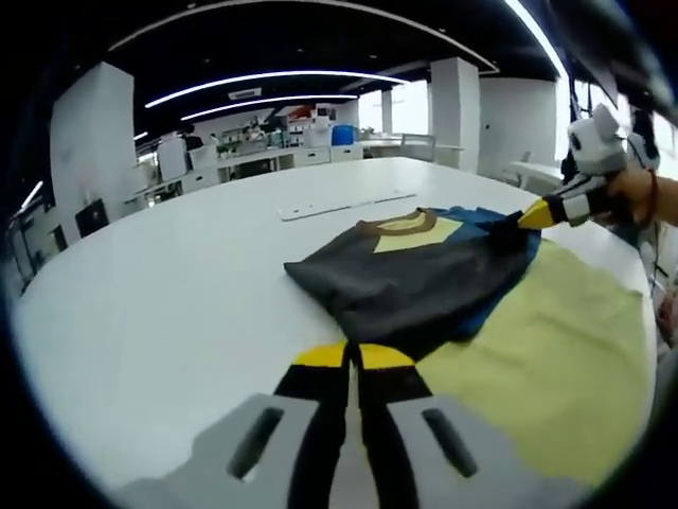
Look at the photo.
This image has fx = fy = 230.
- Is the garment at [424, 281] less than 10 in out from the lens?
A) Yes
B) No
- A
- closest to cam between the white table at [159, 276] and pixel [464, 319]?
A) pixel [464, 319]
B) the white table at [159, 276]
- A
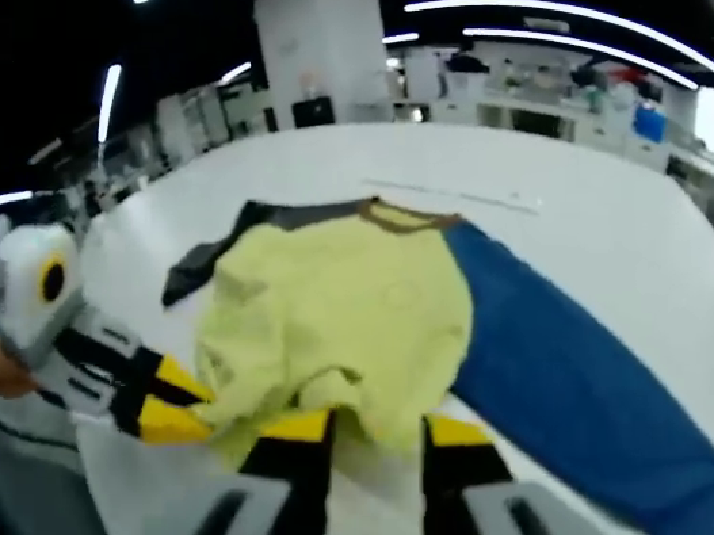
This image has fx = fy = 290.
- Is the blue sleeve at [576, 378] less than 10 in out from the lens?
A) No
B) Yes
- B
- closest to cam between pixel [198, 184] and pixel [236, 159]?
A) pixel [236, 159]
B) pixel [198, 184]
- B
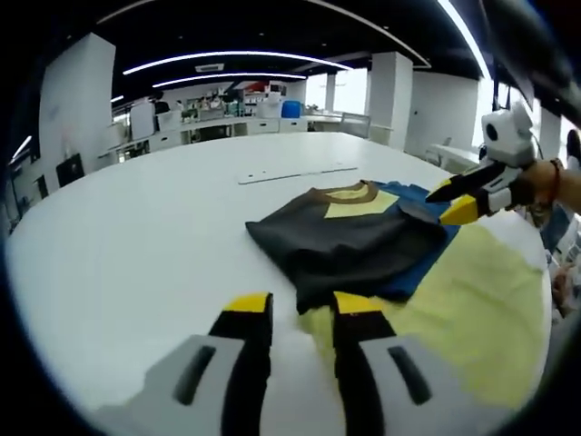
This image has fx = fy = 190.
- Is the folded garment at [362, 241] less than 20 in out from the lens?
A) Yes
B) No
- A
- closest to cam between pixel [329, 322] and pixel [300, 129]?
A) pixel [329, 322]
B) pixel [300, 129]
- A
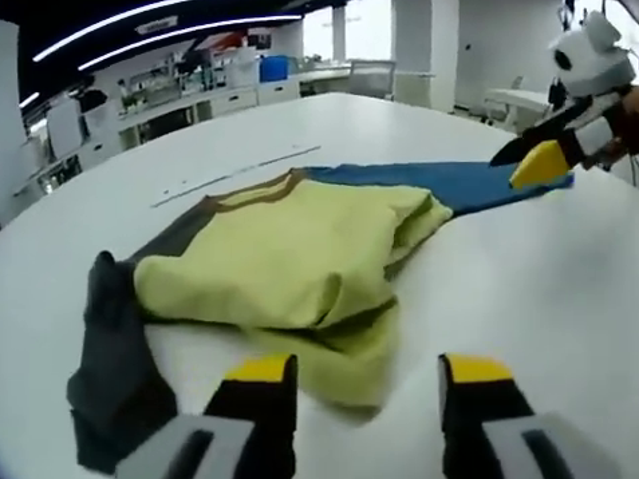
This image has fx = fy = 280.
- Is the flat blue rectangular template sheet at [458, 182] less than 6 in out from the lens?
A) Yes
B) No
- B
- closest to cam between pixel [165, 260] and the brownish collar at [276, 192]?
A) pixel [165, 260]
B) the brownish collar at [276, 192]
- A
